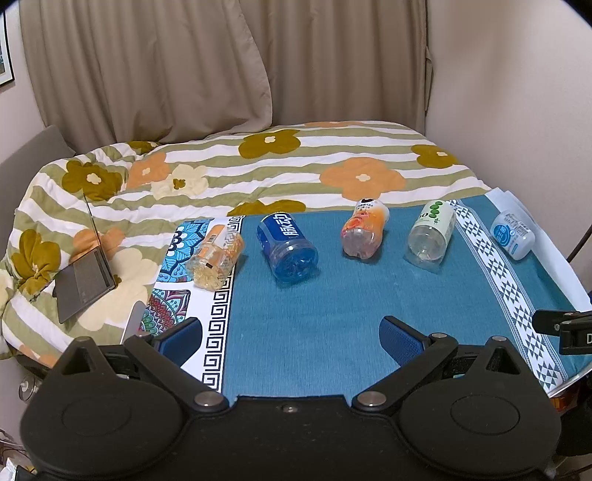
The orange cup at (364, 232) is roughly 5.6 cm across.
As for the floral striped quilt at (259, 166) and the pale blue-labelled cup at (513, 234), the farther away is the floral striped quilt.
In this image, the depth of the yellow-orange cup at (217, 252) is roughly 36.3 cm.
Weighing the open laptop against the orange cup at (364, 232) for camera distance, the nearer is the orange cup.
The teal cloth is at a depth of 34.6 cm.
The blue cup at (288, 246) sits 35.0 cm from the camera.
